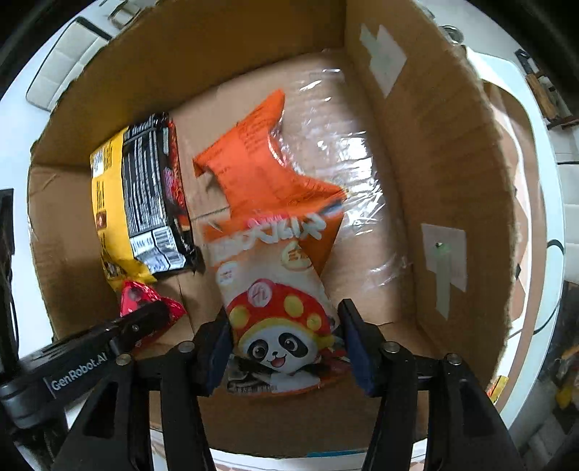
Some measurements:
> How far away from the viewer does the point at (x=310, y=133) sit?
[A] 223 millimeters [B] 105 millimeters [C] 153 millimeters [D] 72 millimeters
[C]
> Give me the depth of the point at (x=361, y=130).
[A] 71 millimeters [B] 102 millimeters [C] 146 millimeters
[C]
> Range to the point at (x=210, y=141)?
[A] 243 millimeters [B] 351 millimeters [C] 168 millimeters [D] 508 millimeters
[C]
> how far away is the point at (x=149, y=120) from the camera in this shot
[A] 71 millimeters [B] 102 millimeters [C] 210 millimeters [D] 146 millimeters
[D]
